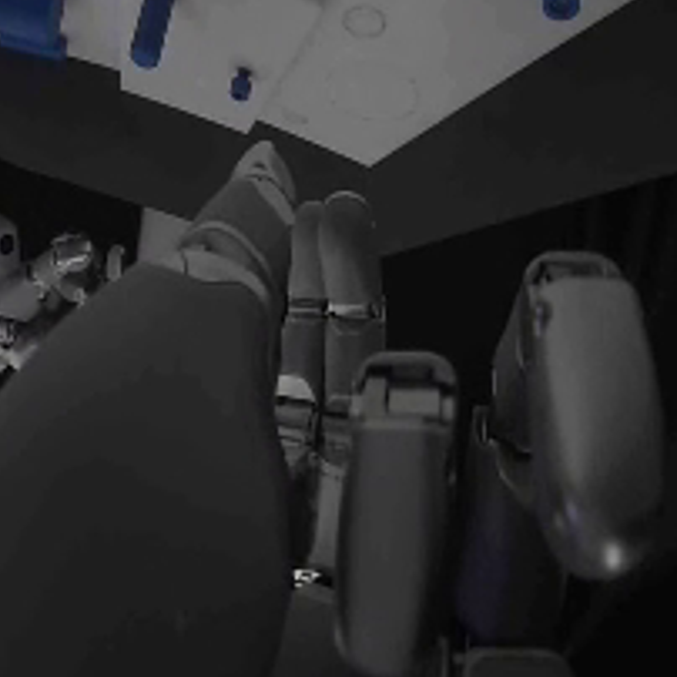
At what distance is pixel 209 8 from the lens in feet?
0.690

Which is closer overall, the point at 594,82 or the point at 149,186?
the point at 594,82

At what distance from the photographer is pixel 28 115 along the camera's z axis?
0.392 metres

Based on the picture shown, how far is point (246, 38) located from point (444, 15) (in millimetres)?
109

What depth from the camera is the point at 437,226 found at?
0.489m

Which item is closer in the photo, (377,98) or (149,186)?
(377,98)

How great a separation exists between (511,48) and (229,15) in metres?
0.152

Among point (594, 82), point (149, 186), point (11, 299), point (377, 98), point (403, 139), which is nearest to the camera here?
point (594, 82)

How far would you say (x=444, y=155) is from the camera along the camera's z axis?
1.166 feet

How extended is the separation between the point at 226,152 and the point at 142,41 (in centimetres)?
23.9

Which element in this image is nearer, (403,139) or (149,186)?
(403,139)

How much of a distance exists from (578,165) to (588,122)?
2.05 inches

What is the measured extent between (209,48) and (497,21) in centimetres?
16.3

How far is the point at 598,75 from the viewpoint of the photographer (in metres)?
0.227

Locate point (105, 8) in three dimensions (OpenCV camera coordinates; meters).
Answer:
(-0.137, -0.169, 0.229)

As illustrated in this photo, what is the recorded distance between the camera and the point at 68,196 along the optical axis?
1155 millimetres

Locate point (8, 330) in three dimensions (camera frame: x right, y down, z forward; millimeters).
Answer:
(-341, -5, 391)

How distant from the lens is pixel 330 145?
37.5 cm

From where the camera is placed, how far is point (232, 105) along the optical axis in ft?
0.996

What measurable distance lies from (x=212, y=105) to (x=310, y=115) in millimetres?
74

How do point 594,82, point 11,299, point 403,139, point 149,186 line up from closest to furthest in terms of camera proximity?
1. point 594,82
2. point 403,139
3. point 11,299
4. point 149,186

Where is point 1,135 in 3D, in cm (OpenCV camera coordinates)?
(-41.6, -21.1, 44.6)

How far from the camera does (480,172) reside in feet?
1.204
